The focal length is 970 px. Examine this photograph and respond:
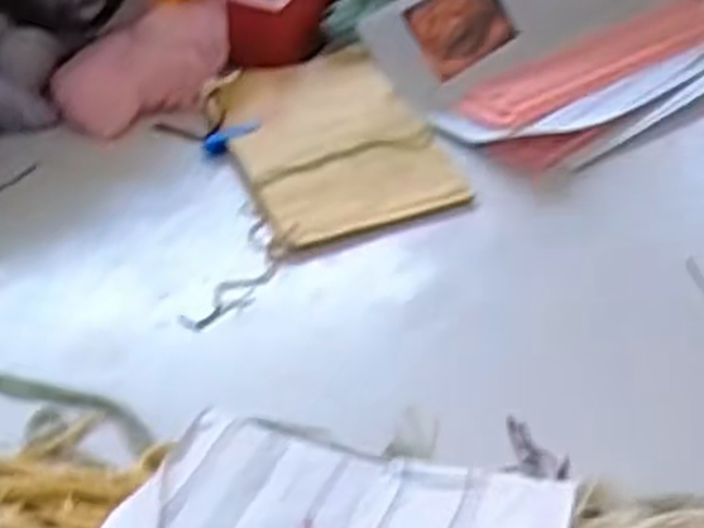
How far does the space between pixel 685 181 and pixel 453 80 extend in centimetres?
21.0

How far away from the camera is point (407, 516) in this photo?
472 millimetres

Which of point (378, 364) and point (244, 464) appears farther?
point (378, 364)

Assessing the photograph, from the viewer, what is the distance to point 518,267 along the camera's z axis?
2.173 ft

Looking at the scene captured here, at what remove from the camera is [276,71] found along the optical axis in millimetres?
805

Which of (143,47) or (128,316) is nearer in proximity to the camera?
(128,316)

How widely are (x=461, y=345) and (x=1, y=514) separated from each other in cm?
28.4

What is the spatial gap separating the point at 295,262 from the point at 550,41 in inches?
14.31

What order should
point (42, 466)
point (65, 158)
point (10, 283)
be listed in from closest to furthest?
point (42, 466), point (10, 283), point (65, 158)

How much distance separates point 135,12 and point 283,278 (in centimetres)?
28.8

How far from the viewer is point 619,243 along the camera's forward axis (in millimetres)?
686

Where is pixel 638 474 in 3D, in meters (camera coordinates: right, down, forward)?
(0.157, 0.115, 0.536)

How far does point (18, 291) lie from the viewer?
0.654m

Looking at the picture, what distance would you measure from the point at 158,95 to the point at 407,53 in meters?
0.209

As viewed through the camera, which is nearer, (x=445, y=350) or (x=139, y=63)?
(x=445, y=350)

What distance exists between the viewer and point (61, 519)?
500 millimetres

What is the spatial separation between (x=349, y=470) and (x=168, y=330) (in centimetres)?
17.2

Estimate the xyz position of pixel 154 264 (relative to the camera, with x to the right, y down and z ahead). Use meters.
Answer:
(-0.135, 0.000, 0.664)

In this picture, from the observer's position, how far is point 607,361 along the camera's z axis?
604 mm

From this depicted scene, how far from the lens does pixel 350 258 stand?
67.1cm

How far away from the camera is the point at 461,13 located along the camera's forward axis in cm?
82.7

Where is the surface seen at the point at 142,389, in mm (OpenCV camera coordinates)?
(-125, 75, 580)

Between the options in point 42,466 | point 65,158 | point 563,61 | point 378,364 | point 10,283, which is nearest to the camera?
point 42,466
